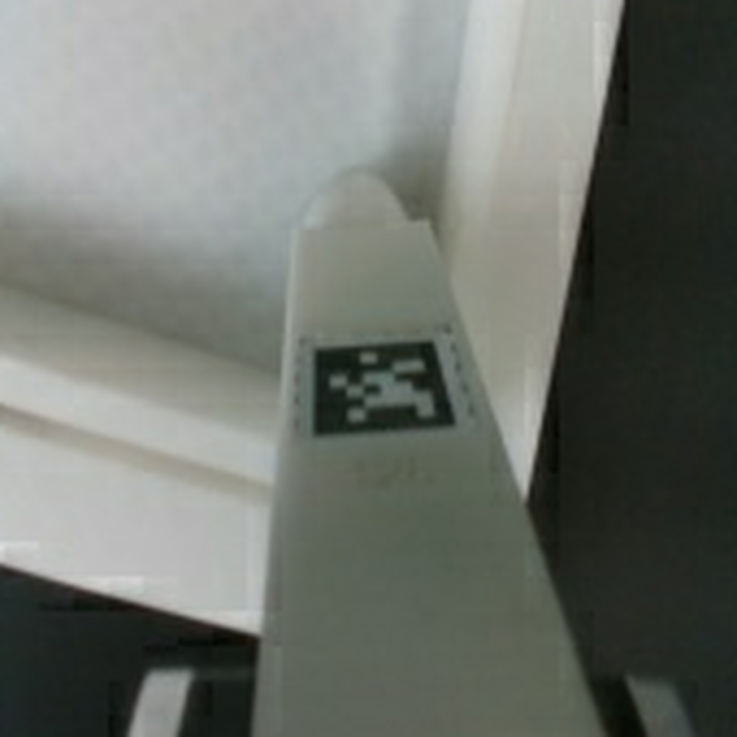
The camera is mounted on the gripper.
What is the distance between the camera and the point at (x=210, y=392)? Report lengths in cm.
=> Roughly 17.4 centimetres.
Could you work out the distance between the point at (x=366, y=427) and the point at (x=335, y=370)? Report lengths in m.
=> Roughly 0.016 metres.
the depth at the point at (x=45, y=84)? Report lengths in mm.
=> Roughly 169 millimetres.
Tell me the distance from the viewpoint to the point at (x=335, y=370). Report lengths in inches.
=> Roughly 4.2 inches.
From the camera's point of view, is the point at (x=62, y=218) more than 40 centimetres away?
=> No.
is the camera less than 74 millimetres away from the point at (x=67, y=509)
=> No.
